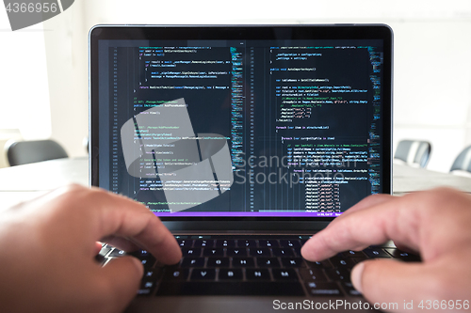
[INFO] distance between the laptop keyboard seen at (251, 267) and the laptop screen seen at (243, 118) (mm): 154
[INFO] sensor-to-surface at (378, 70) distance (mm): 321
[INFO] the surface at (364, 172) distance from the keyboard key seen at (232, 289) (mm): 192
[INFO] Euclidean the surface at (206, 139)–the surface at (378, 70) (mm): 196
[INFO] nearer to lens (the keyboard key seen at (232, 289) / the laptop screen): keyboard key
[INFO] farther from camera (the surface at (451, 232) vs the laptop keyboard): laptop keyboard
